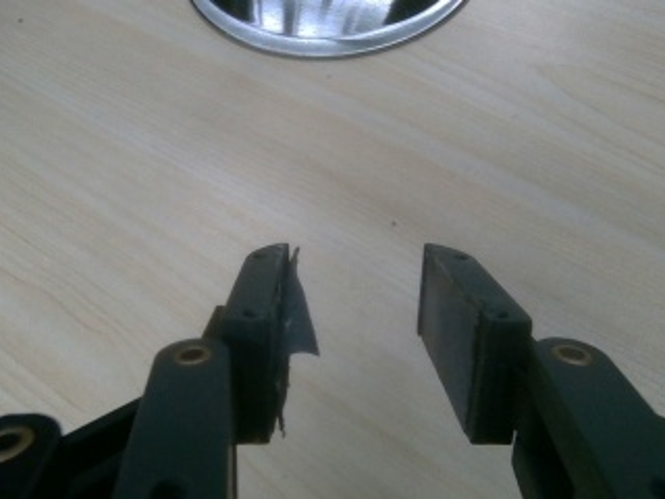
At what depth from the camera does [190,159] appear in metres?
0.181

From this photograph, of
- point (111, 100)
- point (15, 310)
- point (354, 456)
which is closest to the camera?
point (354, 456)

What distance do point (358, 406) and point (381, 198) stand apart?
75 mm

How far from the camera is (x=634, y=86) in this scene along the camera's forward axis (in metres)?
0.183

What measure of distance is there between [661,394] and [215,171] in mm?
171

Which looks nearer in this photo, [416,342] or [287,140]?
[416,342]

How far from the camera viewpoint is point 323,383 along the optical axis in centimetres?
14.8

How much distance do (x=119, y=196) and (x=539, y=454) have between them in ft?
0.546

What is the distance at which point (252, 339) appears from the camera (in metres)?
0.071

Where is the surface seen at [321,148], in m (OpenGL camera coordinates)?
(-0.005, 0.040, -0.180)

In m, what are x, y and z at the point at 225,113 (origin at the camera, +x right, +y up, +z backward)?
(-0.045, 0.057, -0.188)

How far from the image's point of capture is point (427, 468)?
0.138 meters

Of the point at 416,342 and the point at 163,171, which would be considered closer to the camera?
the point at 416,342

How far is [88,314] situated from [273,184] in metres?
0.083

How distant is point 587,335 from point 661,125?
91mm

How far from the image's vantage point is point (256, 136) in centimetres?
18.3

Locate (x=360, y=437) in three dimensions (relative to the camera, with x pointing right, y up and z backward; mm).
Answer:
(9, -59, -142)

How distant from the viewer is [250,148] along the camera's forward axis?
181 millimetres

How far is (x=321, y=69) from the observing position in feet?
0.636

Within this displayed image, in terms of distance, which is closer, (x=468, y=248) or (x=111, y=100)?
(x=468, y=248)

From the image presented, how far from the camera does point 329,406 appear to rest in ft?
0.476

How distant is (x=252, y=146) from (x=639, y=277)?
14.7 centimetres

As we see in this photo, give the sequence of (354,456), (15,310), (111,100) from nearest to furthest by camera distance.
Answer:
(354,456)
(15,310)
(111,100)
